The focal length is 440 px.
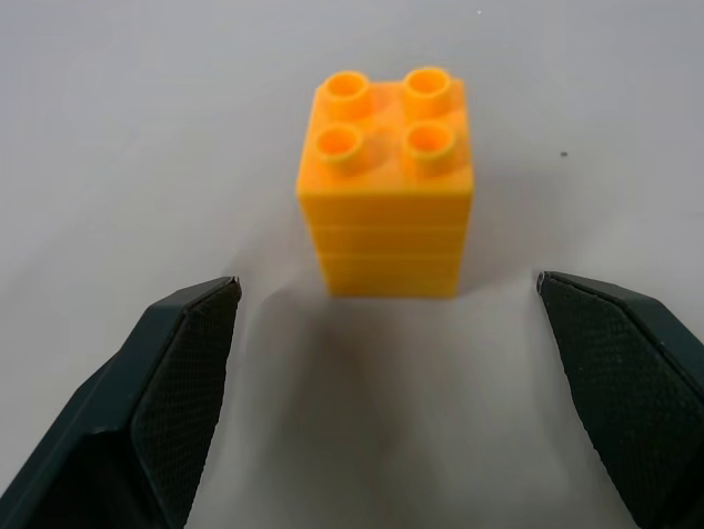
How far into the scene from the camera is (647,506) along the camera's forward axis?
0.207 ft

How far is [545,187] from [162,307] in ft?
0.308

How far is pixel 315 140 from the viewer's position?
0.233 ft

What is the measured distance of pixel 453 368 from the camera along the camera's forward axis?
0.089 meters

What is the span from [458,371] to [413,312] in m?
0.016

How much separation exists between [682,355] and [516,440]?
0.032 meters

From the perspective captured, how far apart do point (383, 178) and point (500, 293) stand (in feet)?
0.145

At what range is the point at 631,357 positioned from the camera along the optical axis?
6.7 centimetres

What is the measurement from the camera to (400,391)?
0.291ft

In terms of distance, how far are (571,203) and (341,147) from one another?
66 millimetres

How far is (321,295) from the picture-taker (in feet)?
0.334

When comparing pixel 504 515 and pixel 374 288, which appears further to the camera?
pixel 374 288

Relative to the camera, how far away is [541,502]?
76 mm

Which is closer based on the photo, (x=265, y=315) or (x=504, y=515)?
(x=504, y=515)

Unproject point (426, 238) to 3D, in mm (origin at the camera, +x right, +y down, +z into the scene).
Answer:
(13, -5, 79)

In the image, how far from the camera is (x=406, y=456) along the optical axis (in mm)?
82

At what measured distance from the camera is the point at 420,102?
74 mm

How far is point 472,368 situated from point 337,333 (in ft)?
0.097

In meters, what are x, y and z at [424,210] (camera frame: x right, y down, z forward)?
(0.012, -0.009, 0.073)

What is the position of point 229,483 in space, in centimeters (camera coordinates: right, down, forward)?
(-2.3, 4.0, 8.0)

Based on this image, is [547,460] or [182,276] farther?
[182,276]
